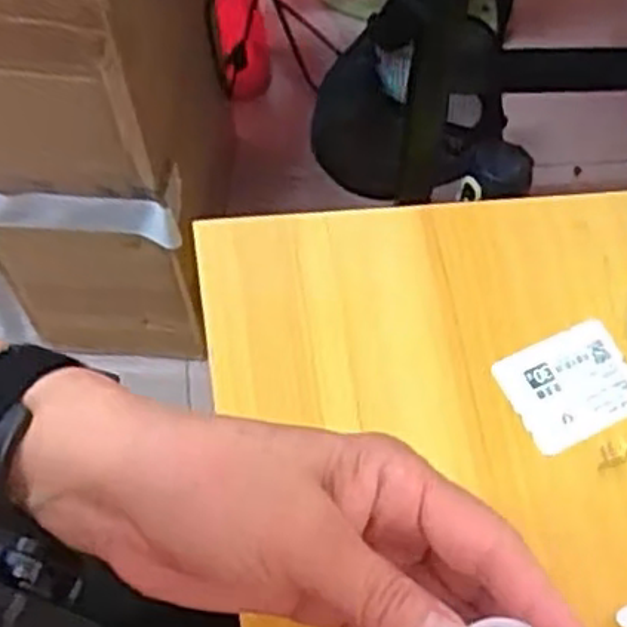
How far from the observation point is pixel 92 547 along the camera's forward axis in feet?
0.887

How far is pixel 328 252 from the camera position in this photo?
1.379 feet

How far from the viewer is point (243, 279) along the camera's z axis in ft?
1.390

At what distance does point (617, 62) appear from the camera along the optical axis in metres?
0.753

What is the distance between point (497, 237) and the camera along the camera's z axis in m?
0.418

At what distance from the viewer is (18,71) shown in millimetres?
640

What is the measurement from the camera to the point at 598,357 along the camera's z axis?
390mm

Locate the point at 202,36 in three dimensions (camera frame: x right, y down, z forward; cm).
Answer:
(-9.1, -24.3, 89.6)

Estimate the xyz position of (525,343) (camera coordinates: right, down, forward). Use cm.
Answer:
(9.6, 1.3, 39.6)

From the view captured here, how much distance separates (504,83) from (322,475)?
0.626m

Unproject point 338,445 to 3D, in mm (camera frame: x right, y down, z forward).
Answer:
(8, 39, 259)

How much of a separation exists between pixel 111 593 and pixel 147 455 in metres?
0.219

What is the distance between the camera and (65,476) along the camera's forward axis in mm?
262

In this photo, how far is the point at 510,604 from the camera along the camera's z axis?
0.764ft

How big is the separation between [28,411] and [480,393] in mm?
188
